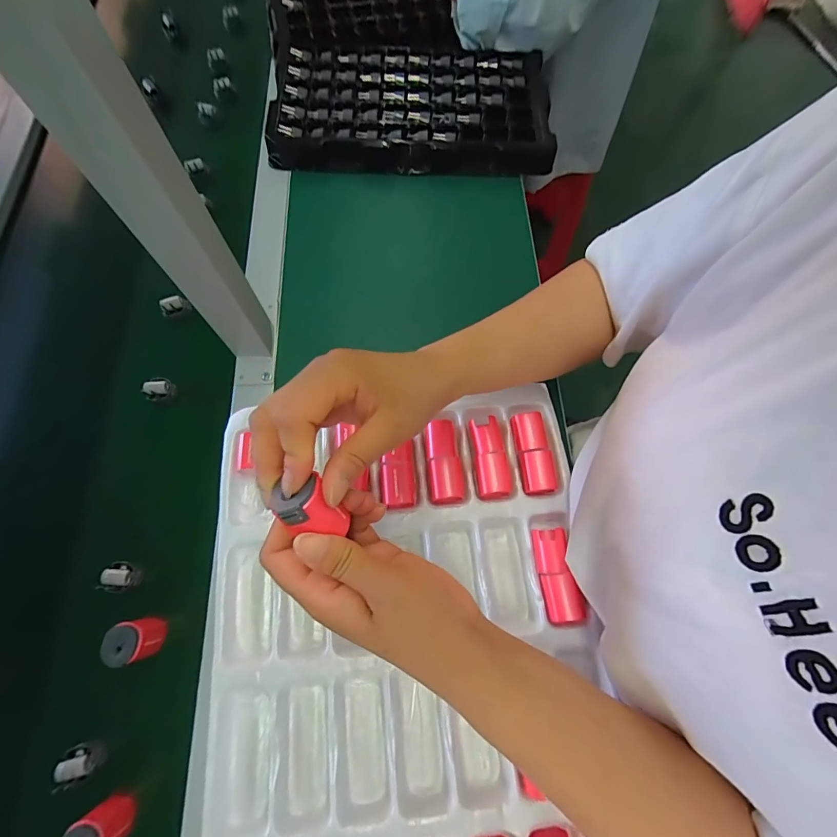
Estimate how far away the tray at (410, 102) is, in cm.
55.7
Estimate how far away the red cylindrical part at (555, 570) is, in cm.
34.8
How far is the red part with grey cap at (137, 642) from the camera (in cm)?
33.2
